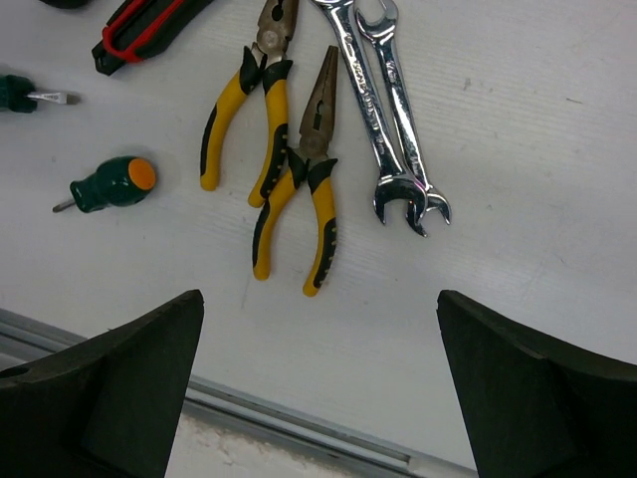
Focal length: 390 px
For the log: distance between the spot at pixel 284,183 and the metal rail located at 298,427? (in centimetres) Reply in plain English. My estimate is 20.1 cm.
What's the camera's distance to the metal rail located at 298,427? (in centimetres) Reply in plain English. Roughly 32.0 cm from the viewpoint.
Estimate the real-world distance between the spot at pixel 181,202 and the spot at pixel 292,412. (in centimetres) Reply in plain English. I get 18.7 cm.
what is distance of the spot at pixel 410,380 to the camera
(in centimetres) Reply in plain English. 29.1 cm.
